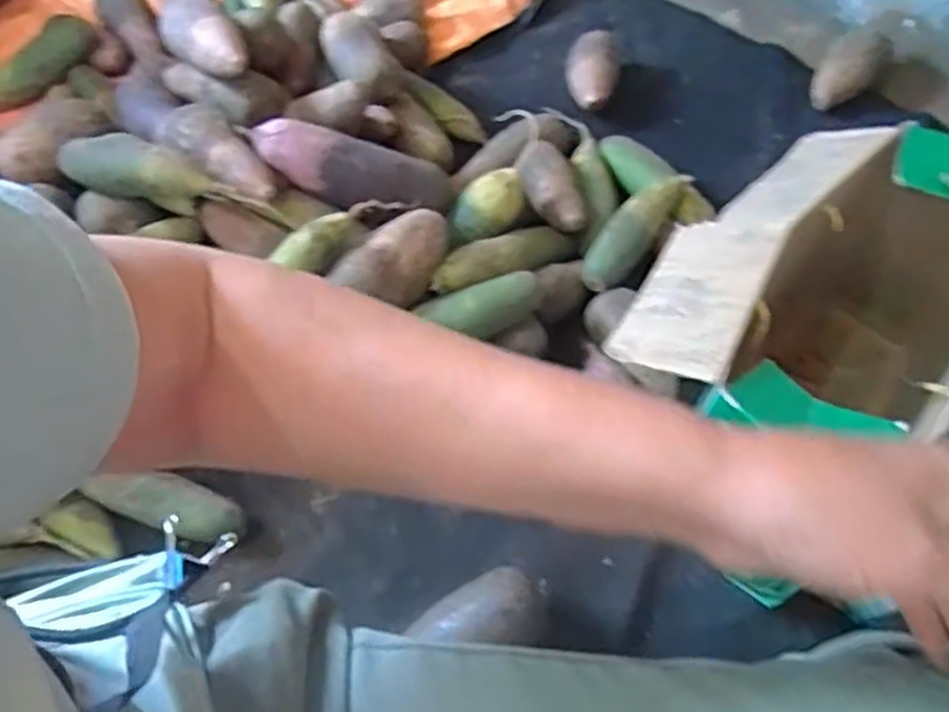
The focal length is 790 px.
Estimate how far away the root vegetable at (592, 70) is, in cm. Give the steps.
Edges: (592, 30), (592, 110)
True size ≈ 11.2 cm
Apparent size = 110 − 30 = 80 px
Depth = focal length × true size ÷ apparent size = 790 × 11.2 ÷ 80 = 110.6 cm
